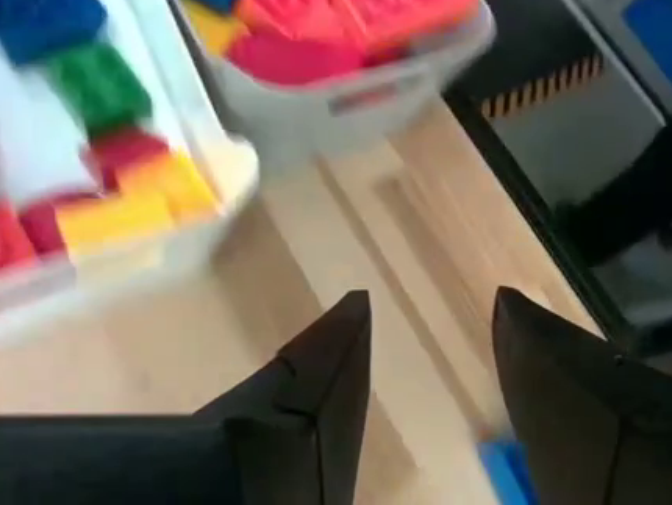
- What horizontal direction, left or right, takes the blue block at (42, 11) to the yellow block at (219, 28) in this picture?
- right
- Up or down: which image direction moves the gripper toward the blue block at (42, 11)?
- up
